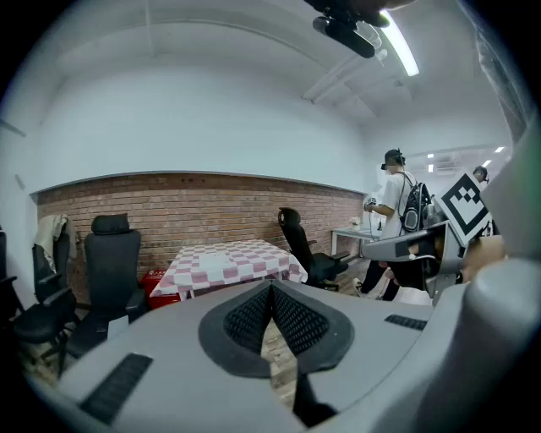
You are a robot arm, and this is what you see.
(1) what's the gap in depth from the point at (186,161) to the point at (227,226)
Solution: Roughly 321 mm
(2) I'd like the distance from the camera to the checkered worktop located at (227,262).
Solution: Roughly 740 mm
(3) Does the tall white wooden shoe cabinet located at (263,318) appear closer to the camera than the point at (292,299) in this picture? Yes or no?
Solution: No tall white wooden shoe cabinet in view, so I can't say.
